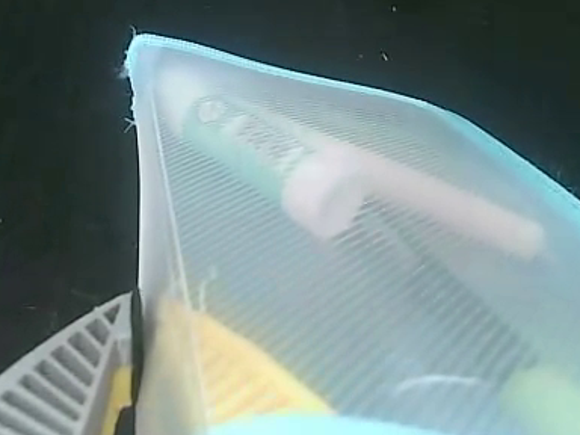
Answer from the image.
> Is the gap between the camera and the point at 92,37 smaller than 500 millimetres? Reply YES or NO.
YES
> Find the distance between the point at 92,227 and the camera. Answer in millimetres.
I'd estimate 256 millimetres.
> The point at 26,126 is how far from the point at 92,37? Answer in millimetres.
About 43 millimetres apart.
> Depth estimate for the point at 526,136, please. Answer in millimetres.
Its depth is about 285 millimetres.
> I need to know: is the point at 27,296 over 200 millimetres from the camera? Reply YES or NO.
YES
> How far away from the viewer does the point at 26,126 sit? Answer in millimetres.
254 millimetres, roughly.
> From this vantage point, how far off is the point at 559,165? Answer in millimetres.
Estimated at 287 millimetres.
